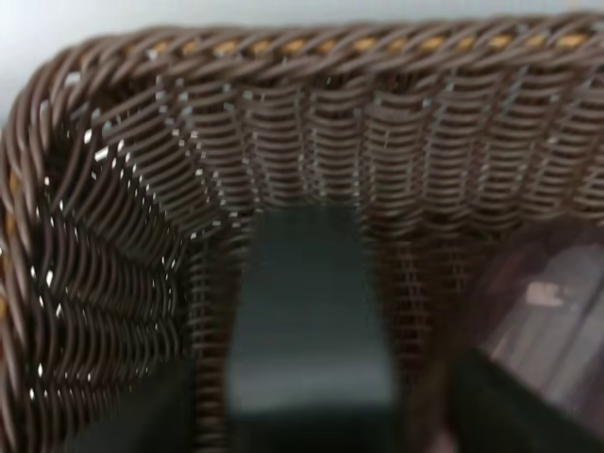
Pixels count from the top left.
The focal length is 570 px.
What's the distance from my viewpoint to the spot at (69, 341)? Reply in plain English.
16.4 centimeters, roughly.

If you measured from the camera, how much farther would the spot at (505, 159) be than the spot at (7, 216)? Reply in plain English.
Roughly 5.4 centimeters.

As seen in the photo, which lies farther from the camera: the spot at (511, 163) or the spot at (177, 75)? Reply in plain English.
That would be the spot at (511, 163).

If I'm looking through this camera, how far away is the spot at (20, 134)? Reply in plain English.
I'd estimate 15.9 centimeters.

